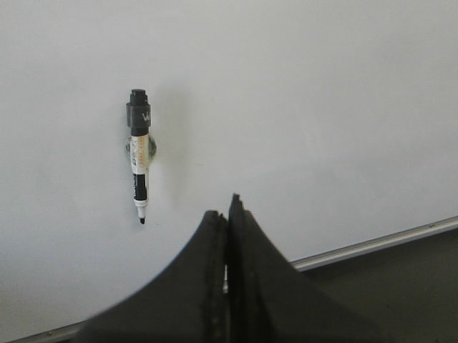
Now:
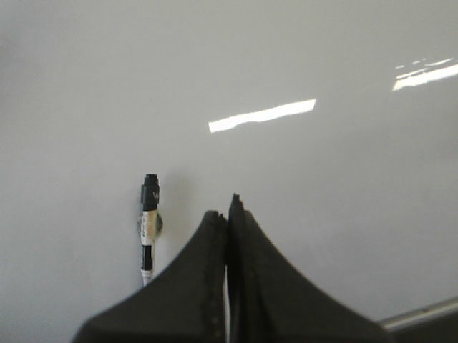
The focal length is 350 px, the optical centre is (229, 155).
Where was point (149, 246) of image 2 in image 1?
[142, 175]
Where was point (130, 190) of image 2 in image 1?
[112, 107]
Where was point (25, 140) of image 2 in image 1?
out of view
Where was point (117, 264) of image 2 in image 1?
[105, 190]
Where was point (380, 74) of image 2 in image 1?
out of view
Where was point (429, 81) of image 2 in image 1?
out of view
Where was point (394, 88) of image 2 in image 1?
out of view
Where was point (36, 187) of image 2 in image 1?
out of view
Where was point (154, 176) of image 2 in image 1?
[143, 92]
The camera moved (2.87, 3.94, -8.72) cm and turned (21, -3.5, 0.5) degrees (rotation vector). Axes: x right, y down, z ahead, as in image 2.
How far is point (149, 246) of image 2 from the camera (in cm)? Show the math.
Match in image 1: (142, 175)
Lens distortion: small
Corrected for the turn = (142, 175) rotated by (-21, 3.5, -0.5) degrees = (158, 312)
Disparity in y = 312 - 246 = 66 px
Pixels from centre = 312 - 155 = 157 px
Depth = (focal length × move down - pixels from centre × move ahead) / disparity = (350 × 3.94 - 157 × (-8.72)) / 66 = (1379 - (-1369.04)) / 66 = 2748.04 / 66 = 41.6 cm
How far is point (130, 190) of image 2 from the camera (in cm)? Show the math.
Match in image 1: (112, 107)
Lens distortion: small
Corrected for the turn = (112, 107) rotated by (-21, 3.5, -0.5) degrees = (134, 238)
Disparity in y = 238 - 190 = 48 px
Pixels from centre = 238 - 155 = 83 px
Depth = (focal length × move down - pixels from centre × move ahead) / disparity = (350 × 3.94 - 83 × (-8.72)) / 48 = (1379 - (-723.76)) / 48 = 2102.76 / 48 = 43.8 cm
